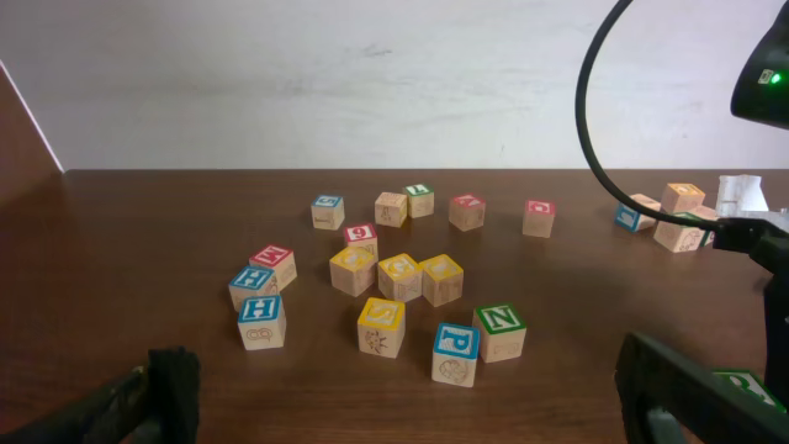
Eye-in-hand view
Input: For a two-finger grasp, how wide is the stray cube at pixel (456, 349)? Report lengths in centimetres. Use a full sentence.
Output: The physical width of the stray cube at pixel (456, 349) comes out to 2.8 centimetres.
